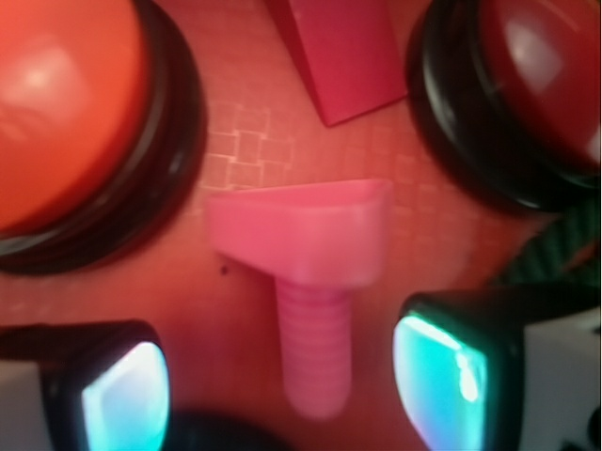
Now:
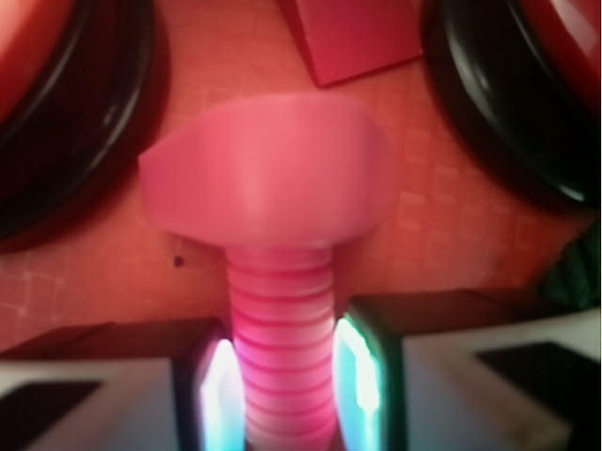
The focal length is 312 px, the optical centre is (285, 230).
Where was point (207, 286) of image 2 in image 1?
[248, 288]
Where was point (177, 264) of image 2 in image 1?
[223, 273]
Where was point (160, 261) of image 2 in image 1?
[210, 271]
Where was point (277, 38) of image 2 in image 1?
[290, 85]
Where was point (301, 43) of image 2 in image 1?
[311, 91]
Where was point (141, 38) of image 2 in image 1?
[189, 98]
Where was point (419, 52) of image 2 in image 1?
[405, 92]
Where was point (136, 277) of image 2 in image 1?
[192, 284]
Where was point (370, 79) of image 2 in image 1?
[366, 117]
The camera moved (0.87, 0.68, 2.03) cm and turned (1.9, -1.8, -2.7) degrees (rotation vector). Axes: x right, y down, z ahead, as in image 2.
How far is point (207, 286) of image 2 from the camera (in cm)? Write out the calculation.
Match in image 1: (248, 288)
Lens distortion: small
Without the rotation = (248, 288) rotated by (-1.9, 1.8, 2.7) degrees = (255, 297)
Shift in x = 255 - 207 = 48 px
Pixels from centre = 255 - 285 = -30 px
Depth = (focal length × move right - pixels from centre × move ahead) / shift = (312 × 0.87 - (-30) × 2.03) / 48 = (271.44 - (-60.9)) / 48 = 332.34 / 48 = 6.9 cm
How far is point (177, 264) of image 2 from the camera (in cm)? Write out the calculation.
Match in image 1: (223, 273)
Lens distortion: small
Without the rotation = (223, 273) rotated by (-1.9, 1.8, 2.7) degrees = (231, 281)
Shift in x = 231 - 177 = 54 px
Pixels from centre = 231 - 285 = -54 px
Depth = (focal length × move right - pixels from centre × move ahead) / shift = (312 × 0.87 - (-54) × 2.03) / 54 = (271.44 - (-109.62)) / 54 = 381.06 / 54 = 7.1 cm
